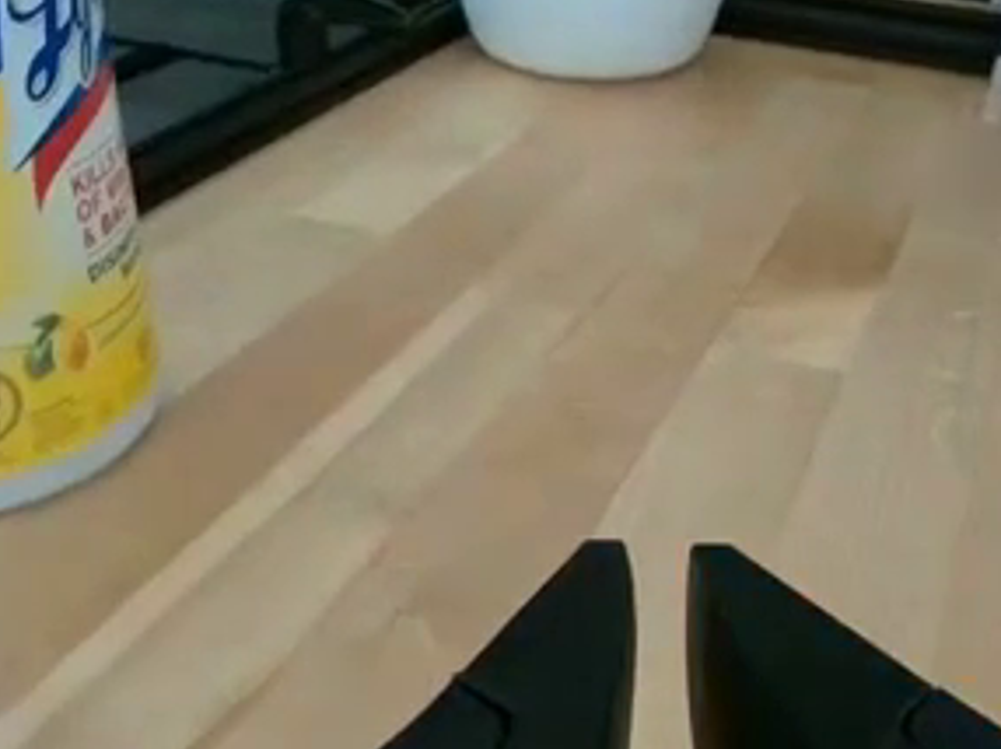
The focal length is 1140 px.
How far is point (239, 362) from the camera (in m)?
0.376
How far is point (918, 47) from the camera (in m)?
0.678
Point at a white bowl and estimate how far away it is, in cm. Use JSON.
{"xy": [561, 26], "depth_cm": 60.0}
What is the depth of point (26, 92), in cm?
26.1
